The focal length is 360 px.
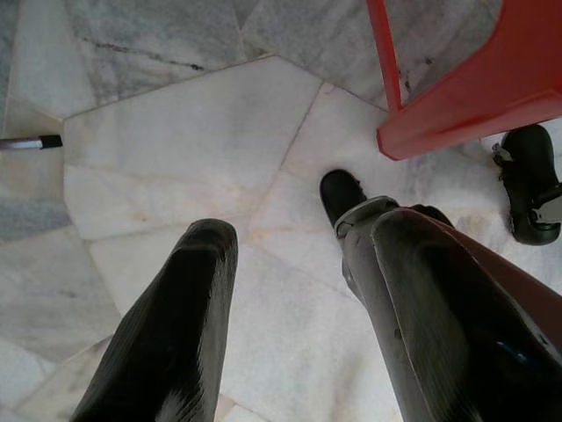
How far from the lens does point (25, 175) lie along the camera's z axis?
27.37 inches

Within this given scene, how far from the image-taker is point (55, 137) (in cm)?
66.6

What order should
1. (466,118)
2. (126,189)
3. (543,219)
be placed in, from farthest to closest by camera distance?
(126,189) → (543,219) → (466,118)

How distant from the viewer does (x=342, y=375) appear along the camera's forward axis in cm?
69.6

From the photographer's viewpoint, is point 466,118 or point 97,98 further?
point 97,98

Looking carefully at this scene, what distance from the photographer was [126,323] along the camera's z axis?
0.063 metres

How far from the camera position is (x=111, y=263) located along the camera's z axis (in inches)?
27.95

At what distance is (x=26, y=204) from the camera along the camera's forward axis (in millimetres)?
707

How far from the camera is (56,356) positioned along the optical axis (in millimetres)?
770

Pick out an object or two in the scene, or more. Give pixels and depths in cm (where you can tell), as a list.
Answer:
- red stool (457,98)
- marble floor (176,157): 65.6 cm

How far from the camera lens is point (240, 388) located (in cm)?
72.8

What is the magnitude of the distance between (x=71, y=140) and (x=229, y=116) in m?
0.308

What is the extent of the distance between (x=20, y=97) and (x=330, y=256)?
0.650 metres

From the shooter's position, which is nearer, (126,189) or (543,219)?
(543,219)

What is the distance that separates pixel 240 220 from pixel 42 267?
1.412 feet

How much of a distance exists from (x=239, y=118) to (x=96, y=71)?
27.3cm

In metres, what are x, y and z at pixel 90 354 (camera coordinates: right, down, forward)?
(-0.415, 0.305, 0.758)

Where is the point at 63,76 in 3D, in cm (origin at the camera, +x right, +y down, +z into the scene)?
(-40.4, -24.7, 64.8)
